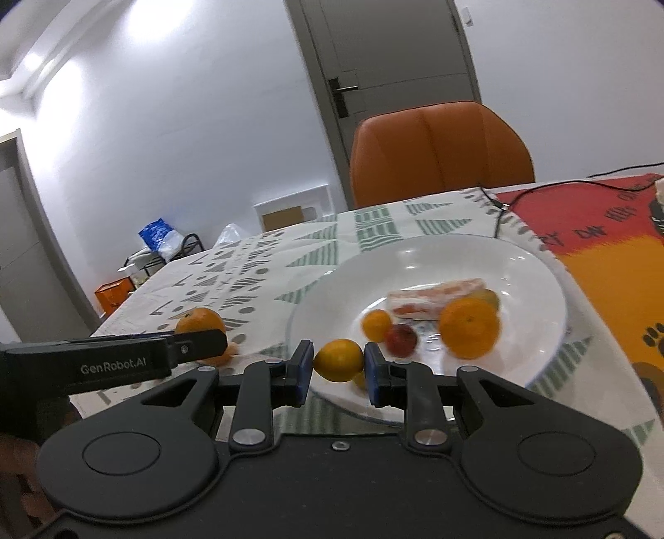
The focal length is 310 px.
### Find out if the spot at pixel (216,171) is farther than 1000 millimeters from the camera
Yes.

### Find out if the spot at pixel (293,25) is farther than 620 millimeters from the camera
Yes.

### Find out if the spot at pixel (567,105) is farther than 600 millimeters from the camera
Yes.

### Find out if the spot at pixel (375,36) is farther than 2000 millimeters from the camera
No.

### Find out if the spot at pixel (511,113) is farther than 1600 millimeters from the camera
No.

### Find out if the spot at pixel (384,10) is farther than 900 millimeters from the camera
Yes.

